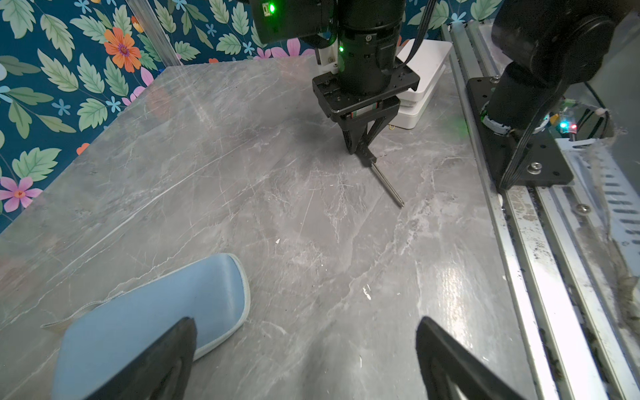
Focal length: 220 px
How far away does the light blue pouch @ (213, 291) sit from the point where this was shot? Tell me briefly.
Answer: Looks like 0.213 meters.
